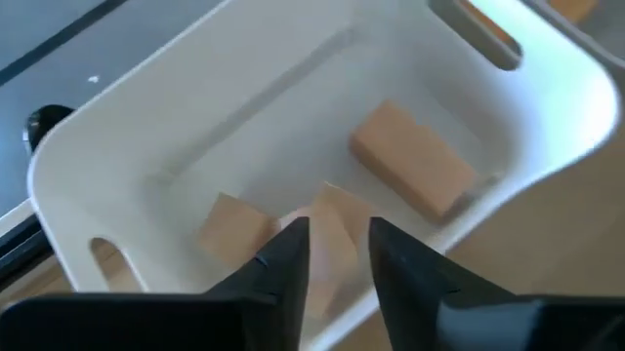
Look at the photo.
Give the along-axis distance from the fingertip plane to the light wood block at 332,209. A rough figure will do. 2 inches
